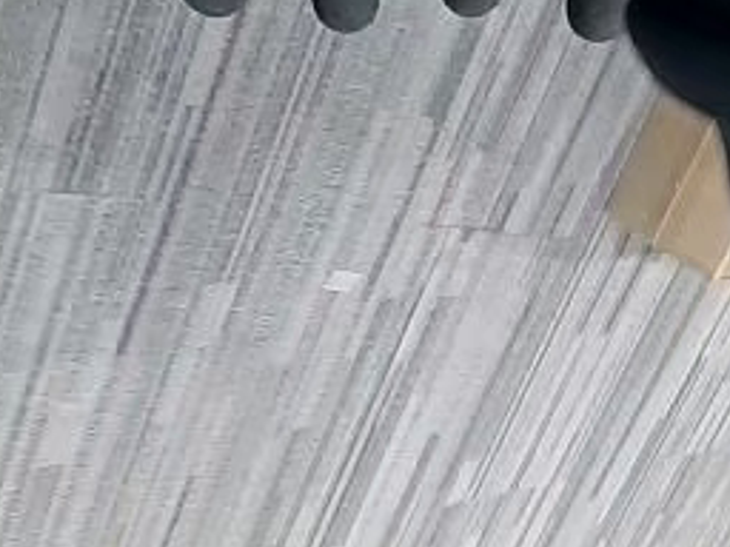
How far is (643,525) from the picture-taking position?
5.061 ft

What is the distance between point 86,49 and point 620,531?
1228 mm

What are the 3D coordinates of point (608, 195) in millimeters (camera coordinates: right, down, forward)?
(276, -89, 996)

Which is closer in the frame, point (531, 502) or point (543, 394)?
point (543, 394)

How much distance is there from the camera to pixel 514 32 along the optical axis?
785mm

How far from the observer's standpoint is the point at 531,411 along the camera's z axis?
3.762ft

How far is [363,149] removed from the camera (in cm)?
76.2

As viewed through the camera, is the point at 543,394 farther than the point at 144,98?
Yes

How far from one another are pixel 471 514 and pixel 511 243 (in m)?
0.424

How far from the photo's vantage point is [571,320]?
1.090m

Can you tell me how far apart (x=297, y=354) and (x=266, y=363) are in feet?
0.112

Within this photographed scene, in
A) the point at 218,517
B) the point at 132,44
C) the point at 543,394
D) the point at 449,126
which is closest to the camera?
the point at 132,44

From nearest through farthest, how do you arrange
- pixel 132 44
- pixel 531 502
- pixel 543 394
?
1. pixel 132 44
2. pixel 543 394
3. pixel 531 502

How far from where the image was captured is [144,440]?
0.802 metres

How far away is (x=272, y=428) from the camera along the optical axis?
0.888 meters

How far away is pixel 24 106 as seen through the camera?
1.919ft

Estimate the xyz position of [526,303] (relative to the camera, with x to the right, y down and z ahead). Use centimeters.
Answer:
(18.3, 3.3, 101.4)

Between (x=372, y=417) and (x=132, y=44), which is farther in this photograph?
(x=372, y=417)

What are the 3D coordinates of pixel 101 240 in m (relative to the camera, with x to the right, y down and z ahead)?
(-0.196, -0.026, 0.671)

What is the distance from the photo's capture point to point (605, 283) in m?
1.085

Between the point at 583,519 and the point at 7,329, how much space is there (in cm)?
99.6

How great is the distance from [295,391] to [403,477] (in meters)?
0.242

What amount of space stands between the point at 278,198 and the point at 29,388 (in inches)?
9.51
